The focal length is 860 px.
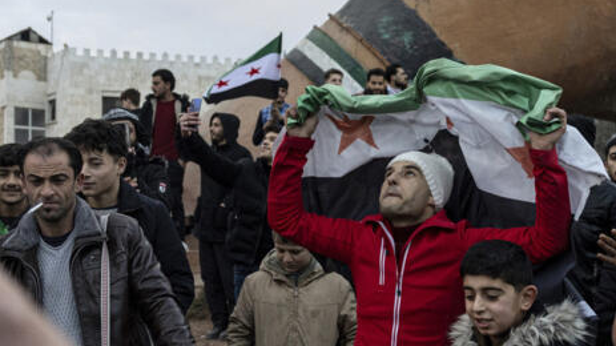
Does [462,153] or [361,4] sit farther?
[361,4]

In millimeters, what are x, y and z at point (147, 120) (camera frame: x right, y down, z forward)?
(-1768, -579, 9916)

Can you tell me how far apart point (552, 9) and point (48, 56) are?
31764mm

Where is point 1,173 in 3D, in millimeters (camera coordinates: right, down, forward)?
(-1711, 10, 5117)

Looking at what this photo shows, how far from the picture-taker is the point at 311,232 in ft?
12.7

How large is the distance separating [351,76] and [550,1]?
7.67ft

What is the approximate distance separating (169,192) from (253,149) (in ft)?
3.50

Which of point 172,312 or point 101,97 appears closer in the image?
point 172,312

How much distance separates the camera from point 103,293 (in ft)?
11.9

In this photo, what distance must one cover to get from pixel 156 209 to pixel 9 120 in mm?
33613

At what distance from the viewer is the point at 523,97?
3.76 meters

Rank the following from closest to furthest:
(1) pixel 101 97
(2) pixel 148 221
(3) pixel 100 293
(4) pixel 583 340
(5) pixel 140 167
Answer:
(4) pixel 583 340 < (3) pixel 100 293 < (2) pixel 148 221 < (5) pixel 140 167 < (1) pixel 101 97

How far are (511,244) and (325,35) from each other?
7.15m

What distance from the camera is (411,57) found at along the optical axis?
960 centimetres

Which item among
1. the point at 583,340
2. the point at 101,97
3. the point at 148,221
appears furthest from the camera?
the point at 101,97

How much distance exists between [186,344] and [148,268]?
371mm

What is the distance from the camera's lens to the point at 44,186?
12.2 feet

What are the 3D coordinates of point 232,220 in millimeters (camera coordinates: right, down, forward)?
(-645, 414, 7591)

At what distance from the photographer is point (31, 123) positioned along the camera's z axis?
36593 mm

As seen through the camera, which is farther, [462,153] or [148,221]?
[148,221]

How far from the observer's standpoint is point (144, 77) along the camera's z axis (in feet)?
117

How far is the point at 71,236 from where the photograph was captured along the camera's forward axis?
374 centimetres

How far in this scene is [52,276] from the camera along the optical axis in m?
3.70
